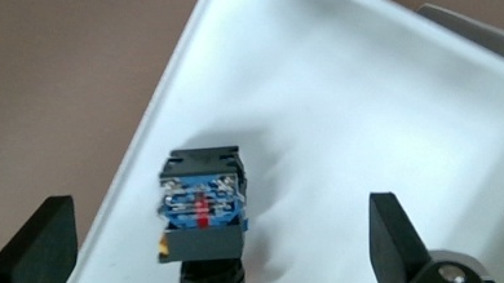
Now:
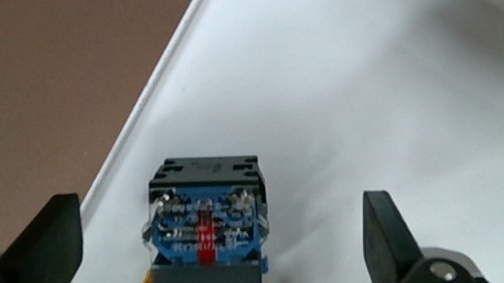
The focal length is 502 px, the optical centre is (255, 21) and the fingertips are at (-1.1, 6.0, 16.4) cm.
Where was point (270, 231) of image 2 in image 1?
[249, 201]
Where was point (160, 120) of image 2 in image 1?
[165, 123]
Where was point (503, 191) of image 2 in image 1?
[428, 161]
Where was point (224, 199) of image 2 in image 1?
[212, 184]
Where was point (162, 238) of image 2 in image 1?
[170, 212]
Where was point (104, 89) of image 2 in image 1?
[115, 78]
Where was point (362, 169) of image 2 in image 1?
[320, 150]
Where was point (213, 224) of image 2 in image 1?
[206, 200]
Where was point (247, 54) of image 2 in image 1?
[226, 69]
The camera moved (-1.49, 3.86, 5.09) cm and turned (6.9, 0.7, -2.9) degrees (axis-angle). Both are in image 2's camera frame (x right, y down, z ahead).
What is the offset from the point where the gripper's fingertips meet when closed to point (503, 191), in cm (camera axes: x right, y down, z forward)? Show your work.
In image 1: (428, 161)
Lens distortion: small
With the camera's turn undone = (428, 161) rotated by (-6.9, -0.7, 2.9) degrees = (419, 237)
Parallax in x = 419 − 503 = -84 px
Pixels from centre = 419 − 255 = 164 px
Depth = (focal length × move right − pixels from centre × move ahead) ÷ parallax = (502 × (-1.49) − 164 × 5.09) ÷ (-84) = (-747.98 − 834.76) ÷ (-84) = -1582.74 ÷ (-84) = 18.8 cm
Right of the camera ≈ 9.4 cm
Down from the camera ≈ 6.5 cm
From the fingertips = (right, down, depth) − fingertips = (9.4, 6.5, 18.8) − (-1.1, 6.0, 16.4) = (10.5, 0.5, 2.4) cm
Would closing now pinch that exact spot? no
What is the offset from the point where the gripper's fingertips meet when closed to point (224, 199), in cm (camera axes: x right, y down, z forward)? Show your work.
In image 1: (212, 184)
Lens distortion: small
With the camera's turn undone = (212, 184) rotated by (-6.9, -0.7, 2.9) degrees = (193, 251)
Parallax in y = 251 − 199 = 52 px
Pixels from centre = 251 − 21 = 230 px
Depth = (focal length × move down − pixels from centre × move ahead) ÷ parallax = (502 × 3.86 − 230 × 5.09) ÷ 52 = (1937.72 − 1170.7) ÷ 52 = 767.02 ÷ 52 = 14.8 cm
Right of the camera = (x − centre x) × depth ÷ focal length = (224 − 255) × 14.8 ÷ 502 = -0.9 cm
Down from the camera = (y − centre y) × depth ÷ focal length = (199 − 21) × 14.8 ÷ 502 = 5.2 cm
From the fingertips = (right, down, depth) − fingertips = (-0.9, 5.2, 14.8) − (-1.1, 6.0, 16.4) = (0.2, -0.8, -1.6) cm
Would closing now pinch that exact spot? yes
